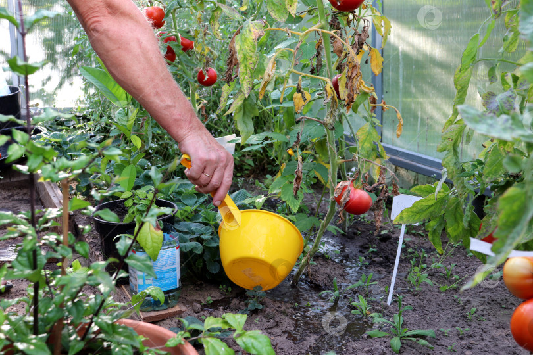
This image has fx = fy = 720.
distance the plastic label stake at pixel (395, 212) to the red ripe tomato at pixel (355, 200) ... 0.11 m
depth at the black plastic pot at pixel (122, 229) ... 1.41 m
range to the red ripe tomato at pixel (355, 200) ... 1.33 m
distance camera to the yellow plastic scoop at pixel (256, 244) ... 1.28 m
farther from camera (the surface at (418, 297) vs the surface at (134, 87)) ... The surface at (418, 297)
